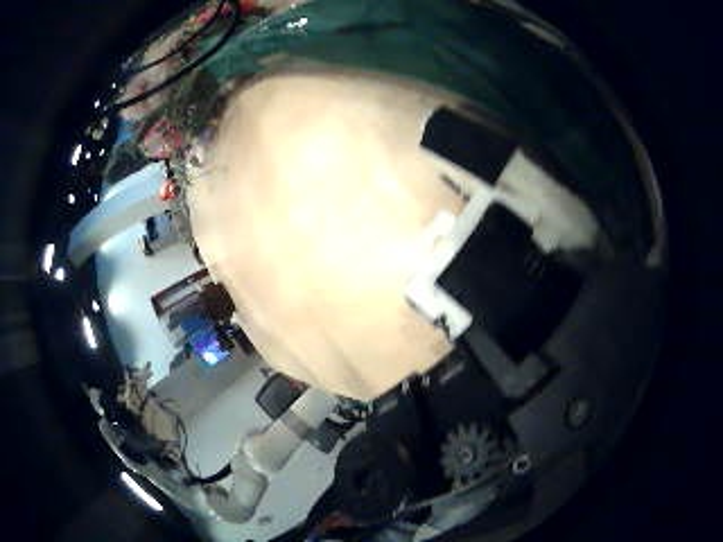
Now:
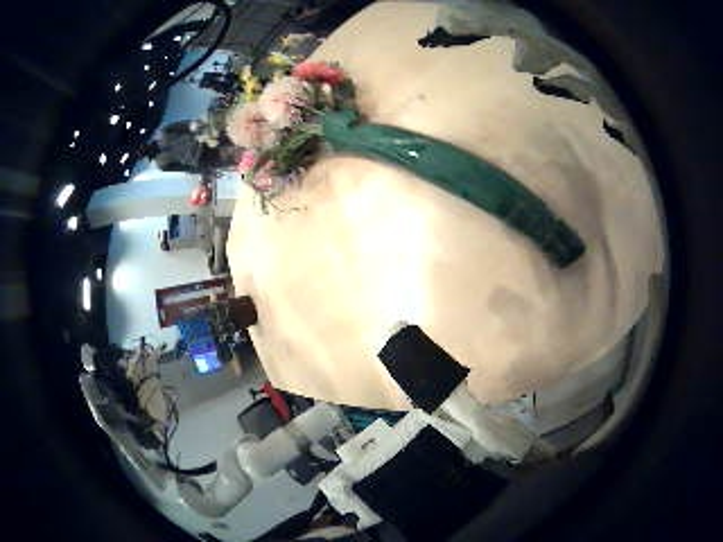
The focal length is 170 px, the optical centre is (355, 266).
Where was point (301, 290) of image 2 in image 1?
[250, 272]
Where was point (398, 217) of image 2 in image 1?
[325, 127]
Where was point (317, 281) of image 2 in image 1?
[257, 259]
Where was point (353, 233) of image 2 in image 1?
[271, 180]
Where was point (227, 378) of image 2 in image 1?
[237, 361]
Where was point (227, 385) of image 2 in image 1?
[239, 369]
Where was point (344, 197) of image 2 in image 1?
[254, 131]
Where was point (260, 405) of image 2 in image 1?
[275, 380]
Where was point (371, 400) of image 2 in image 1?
[357, 393]
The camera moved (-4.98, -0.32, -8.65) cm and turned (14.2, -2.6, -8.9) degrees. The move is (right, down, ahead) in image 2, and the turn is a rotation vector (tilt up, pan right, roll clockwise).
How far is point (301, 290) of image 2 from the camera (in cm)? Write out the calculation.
In image 1: (250, 272)
Lens distortion: too large to triangulate
Estimated depth ≈ 32.5 cm
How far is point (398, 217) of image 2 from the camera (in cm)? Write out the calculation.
In image 1: (325, 127)
Lens distortion: too large to triangulate
Estimated depth ≈ 18.0 cm
